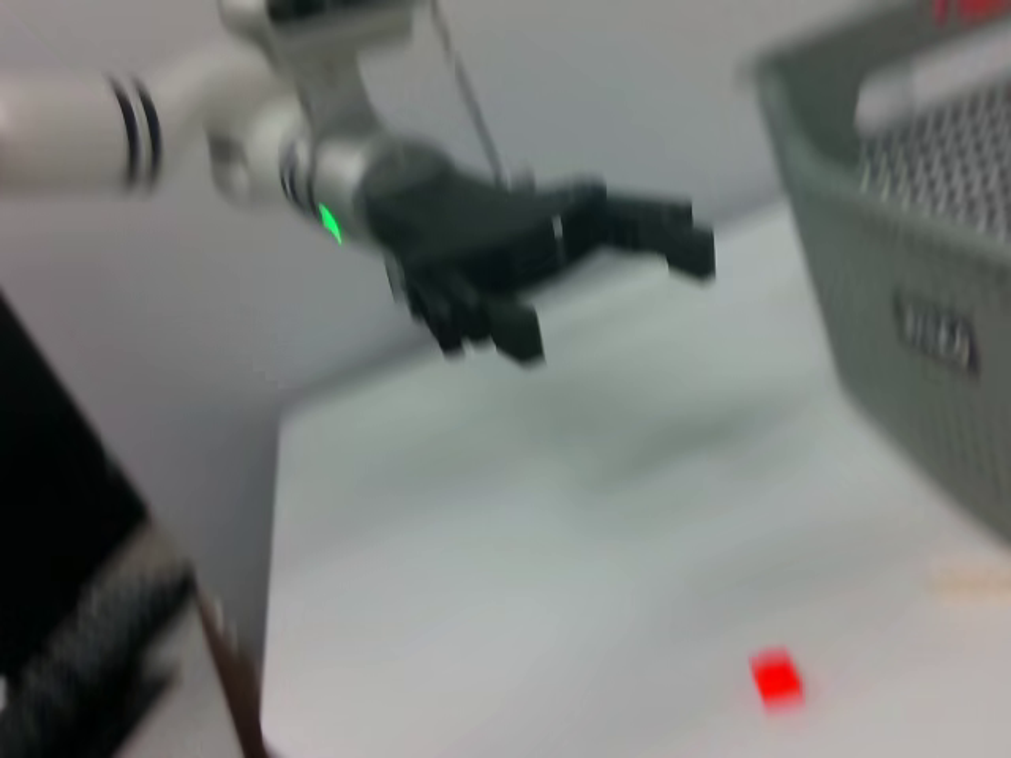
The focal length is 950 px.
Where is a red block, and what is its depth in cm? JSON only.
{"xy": [774, 678], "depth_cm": 37.6}
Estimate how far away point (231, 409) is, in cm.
82.3
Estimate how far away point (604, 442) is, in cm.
57.9
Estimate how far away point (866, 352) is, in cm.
43.9
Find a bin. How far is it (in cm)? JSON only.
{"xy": [917, 285], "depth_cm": 35.7}
